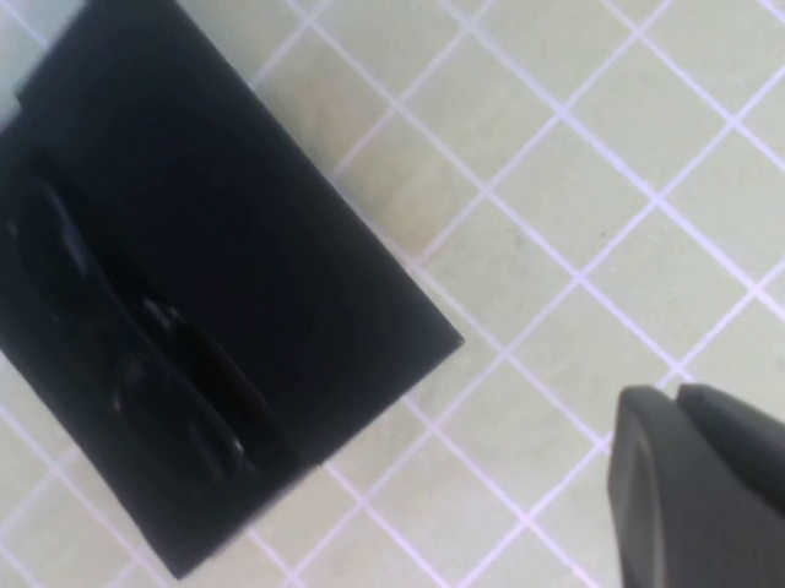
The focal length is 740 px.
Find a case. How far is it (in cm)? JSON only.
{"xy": [283, 245], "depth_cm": 24.5}
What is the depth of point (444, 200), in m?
0.291
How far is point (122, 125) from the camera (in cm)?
25.3
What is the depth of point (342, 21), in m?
0.295
